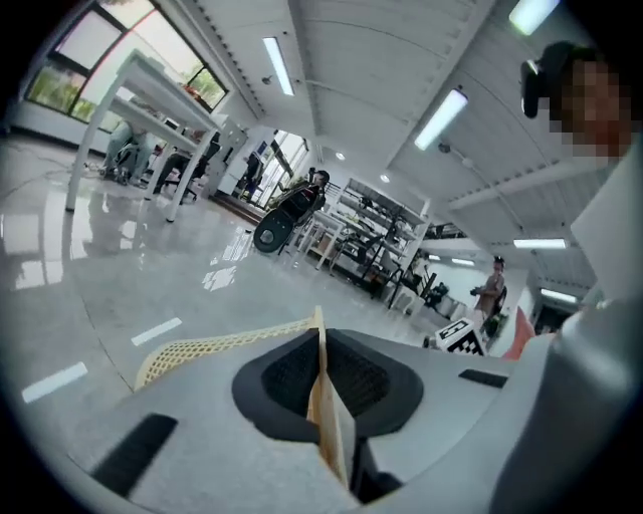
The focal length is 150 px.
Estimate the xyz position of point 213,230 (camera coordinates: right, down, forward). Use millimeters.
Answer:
(-1021, -233, 1263)

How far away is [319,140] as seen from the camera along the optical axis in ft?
11.02

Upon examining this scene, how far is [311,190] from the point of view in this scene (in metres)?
1.50

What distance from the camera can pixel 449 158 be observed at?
2.00 metres

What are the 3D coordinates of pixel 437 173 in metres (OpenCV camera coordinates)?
(2.488, -1.753, 2.553)

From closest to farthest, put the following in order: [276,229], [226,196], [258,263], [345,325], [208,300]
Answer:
[208,300], [345,325], [258,263], [276,229], [226,196]

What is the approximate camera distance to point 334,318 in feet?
3.11

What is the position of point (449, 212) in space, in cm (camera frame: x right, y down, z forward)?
(338.6, -112.6, 323.7)

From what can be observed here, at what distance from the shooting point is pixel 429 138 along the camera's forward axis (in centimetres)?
161.9

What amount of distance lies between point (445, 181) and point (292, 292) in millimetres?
3826

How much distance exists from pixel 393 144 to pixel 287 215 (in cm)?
284.0

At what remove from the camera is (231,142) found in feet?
9.13

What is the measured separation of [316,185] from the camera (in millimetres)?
1504

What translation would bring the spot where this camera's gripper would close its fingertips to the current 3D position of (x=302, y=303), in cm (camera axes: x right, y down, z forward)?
(-12.2, 25.5, 82.0)

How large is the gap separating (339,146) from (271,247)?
3391mm

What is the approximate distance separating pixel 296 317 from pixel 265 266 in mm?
603

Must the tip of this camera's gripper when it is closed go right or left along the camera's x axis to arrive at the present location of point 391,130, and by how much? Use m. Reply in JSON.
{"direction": "right", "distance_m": 1.313}

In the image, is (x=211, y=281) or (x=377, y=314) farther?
(x=377, y=314)

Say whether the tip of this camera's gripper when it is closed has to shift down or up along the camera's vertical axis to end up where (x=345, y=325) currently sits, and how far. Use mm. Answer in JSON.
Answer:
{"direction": "down", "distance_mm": 408}

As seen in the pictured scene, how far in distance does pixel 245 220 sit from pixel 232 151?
1.88 metres

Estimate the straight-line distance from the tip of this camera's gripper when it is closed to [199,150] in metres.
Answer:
1.31

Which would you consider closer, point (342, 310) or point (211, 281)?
point (211, 281)

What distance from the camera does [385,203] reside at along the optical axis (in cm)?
310.7

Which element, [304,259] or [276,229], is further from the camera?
[304,259]

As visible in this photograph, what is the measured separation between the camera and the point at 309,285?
4.393 ft

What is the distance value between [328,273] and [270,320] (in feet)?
5.77

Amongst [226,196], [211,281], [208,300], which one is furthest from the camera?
[226,196]
